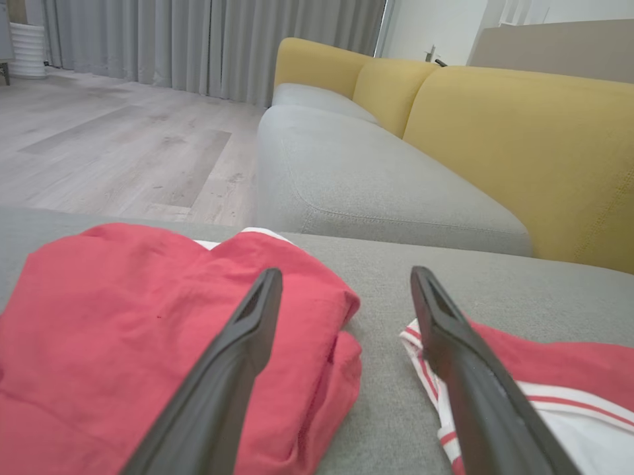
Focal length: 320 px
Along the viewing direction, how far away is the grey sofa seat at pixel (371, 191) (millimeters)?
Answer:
608 millimetres.
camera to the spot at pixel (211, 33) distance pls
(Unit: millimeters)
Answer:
3079 millimetres.
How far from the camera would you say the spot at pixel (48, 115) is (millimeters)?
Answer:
1780 millimetres.
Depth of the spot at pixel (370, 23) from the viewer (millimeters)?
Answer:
3150 millimetres.
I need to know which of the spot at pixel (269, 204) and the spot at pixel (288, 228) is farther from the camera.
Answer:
The spot at pixel (269, 204).
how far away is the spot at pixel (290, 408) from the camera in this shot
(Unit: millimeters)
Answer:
143 millimetres.
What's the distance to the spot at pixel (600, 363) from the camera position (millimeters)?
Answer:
188 millimetres.
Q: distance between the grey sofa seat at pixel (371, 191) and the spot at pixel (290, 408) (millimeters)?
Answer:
506 millimetres.
